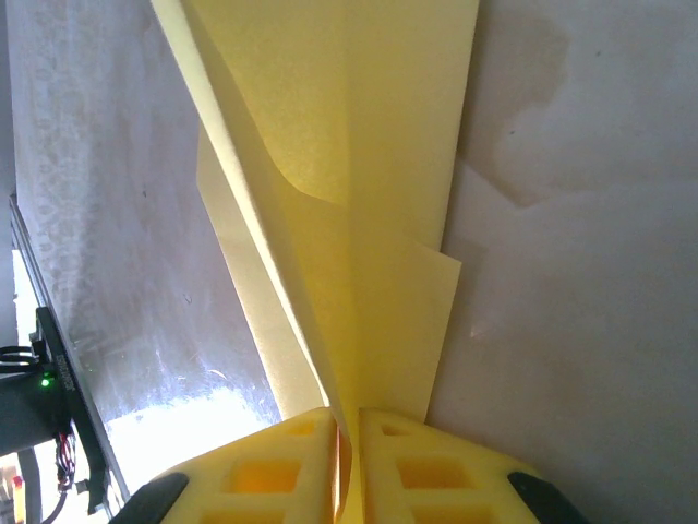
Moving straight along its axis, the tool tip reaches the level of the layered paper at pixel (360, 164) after 1.5cm.
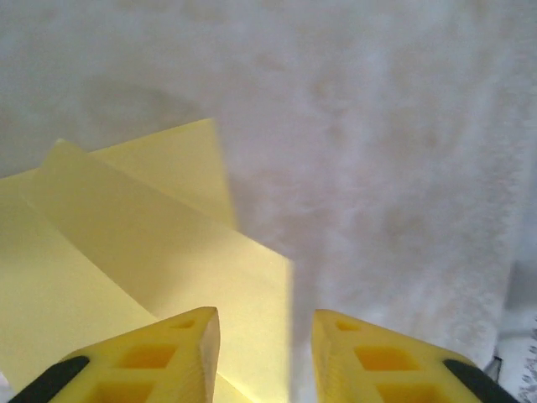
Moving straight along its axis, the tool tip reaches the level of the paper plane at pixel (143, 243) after 4.4cm.
